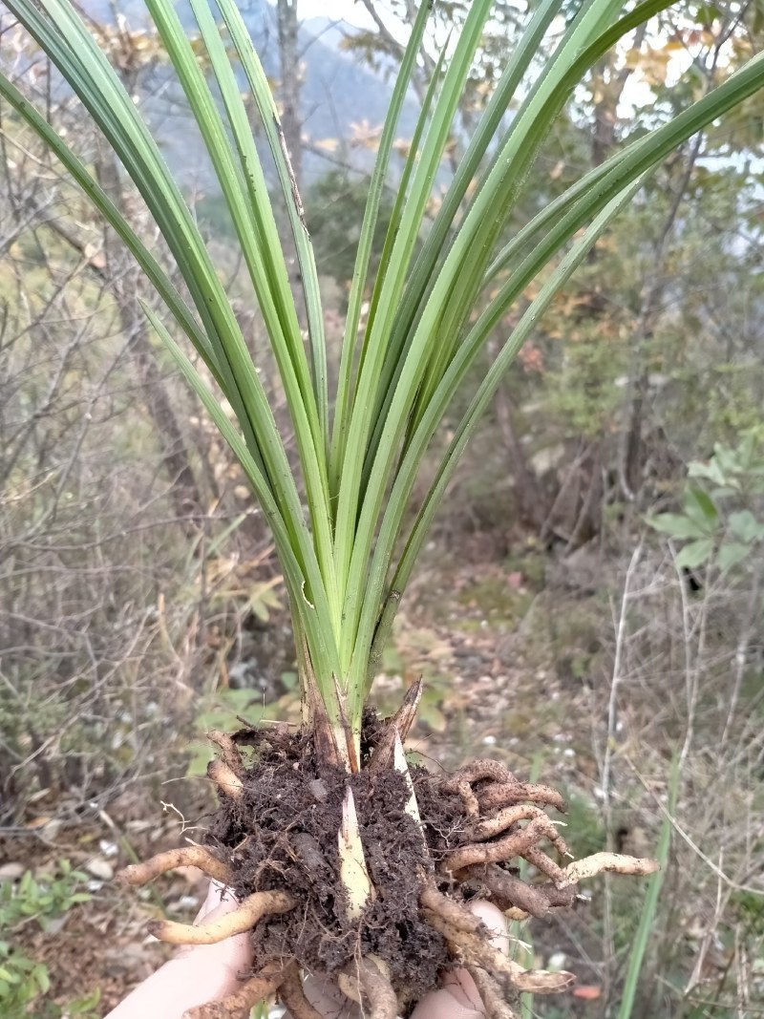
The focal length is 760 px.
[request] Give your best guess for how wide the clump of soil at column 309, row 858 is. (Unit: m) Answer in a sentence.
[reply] In reality, the clump of soil at column 309, row 858 is 0.088m wide.
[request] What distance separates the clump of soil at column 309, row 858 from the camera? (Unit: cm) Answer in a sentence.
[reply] In this image, the depth of the clump of soil at column 309, row 858 is roughly 28.0cm.
